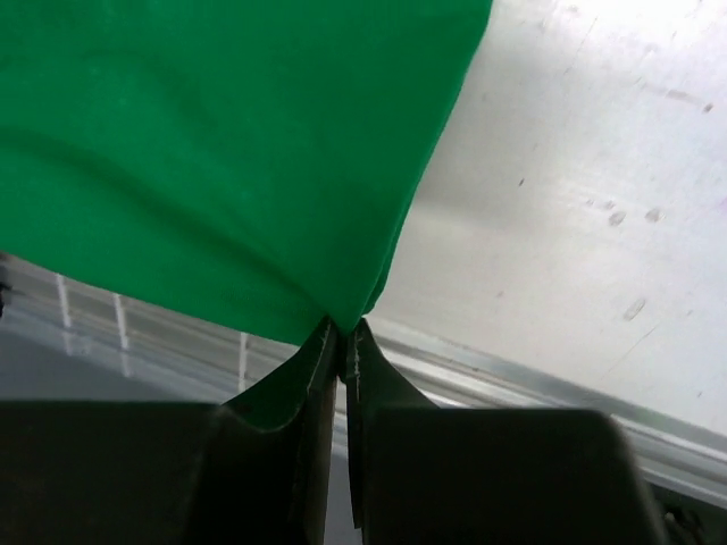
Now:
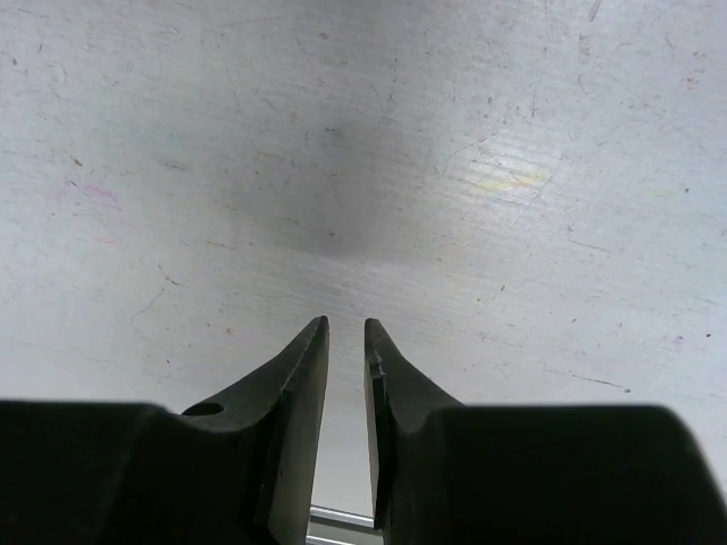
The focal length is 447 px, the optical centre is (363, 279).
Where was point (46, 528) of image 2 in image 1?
on the gripper
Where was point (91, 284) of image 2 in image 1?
out of view
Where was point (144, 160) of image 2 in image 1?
out of view
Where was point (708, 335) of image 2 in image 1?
out of view
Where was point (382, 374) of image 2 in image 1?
on the gripper
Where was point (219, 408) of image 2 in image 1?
on the gripper
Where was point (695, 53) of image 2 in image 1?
out of view
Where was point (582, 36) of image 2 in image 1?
out of view
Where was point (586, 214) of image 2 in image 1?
out of view
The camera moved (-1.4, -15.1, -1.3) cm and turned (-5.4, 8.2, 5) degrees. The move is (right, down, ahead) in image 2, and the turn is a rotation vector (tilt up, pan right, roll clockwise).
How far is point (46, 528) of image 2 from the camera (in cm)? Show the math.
In image 1: it moves with the camera, so can't triangulate
Estimated depth ~ 2.8 cm
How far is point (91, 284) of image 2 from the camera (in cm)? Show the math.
In image 1: out of view, so can't triangulate
Estimated depth ~ 19.4 cm
